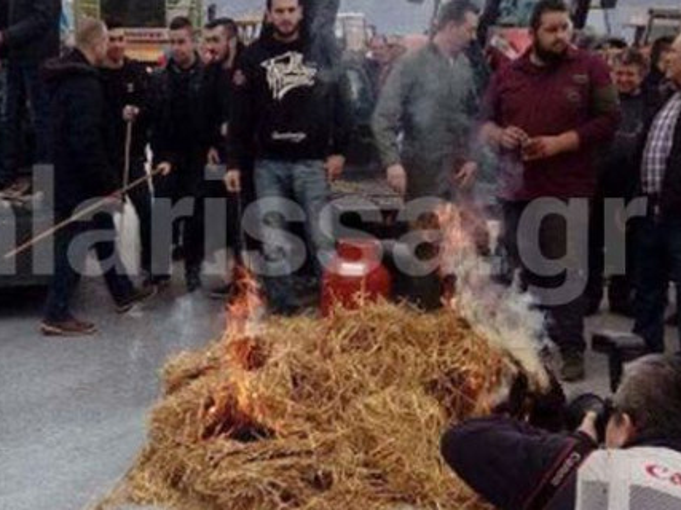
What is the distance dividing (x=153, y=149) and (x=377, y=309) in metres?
3.47

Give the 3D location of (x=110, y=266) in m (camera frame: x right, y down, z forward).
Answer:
(-1.44, 0.08, 6.37)

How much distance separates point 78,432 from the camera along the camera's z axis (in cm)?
438

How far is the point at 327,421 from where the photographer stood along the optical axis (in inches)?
131

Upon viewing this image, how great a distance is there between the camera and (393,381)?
350 cm

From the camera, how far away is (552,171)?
5193 mm

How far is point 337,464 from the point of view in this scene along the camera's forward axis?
10.3 ft

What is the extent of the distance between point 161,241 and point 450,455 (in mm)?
4690

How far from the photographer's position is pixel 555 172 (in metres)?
5.19

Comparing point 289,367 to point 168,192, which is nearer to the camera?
point 289,367

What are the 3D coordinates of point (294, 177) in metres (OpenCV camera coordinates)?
(-0.25, -0.42, 5.66)

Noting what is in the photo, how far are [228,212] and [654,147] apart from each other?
2.92 m

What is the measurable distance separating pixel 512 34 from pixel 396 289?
336 cm

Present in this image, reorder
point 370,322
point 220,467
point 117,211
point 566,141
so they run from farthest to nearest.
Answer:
point 117,211, point 566,141, point 370,322, point 220,467

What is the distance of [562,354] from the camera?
5.30 metres

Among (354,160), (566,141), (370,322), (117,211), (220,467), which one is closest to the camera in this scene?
(220,467)

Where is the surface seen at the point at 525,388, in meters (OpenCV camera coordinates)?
(0.59, 0.43, 3.38)

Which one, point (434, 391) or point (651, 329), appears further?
point (651, 329)

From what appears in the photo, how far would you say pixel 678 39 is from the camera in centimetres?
524

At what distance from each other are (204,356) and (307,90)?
210cm

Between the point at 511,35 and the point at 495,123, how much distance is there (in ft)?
9.12

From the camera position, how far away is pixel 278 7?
17.9 feet

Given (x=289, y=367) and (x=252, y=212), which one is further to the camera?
(x=252, y=212)
